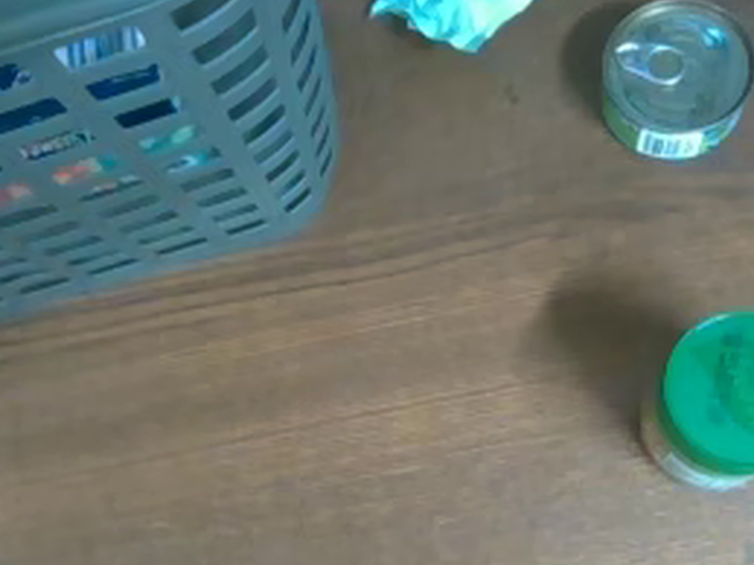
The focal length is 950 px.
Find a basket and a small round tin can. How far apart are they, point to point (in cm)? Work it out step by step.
Basket: at (48, 135), depth ≈ 31.5 cm
Small round tin can: at (679, 53), depth ≈ 47.7 cm
Gap across the image ≈ 27.4 cm
Depth gap = 47.7 - 31.5 = 16.2 cm
Distance = √(gap across the image² + depth gap²) = √(27.4² + 16.2²) = 31.8 cm
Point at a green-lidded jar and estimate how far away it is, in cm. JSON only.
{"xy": [737, 406], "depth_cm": 38.3}
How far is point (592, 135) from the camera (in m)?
0.507
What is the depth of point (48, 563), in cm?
49.3
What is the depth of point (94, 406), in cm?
50.9
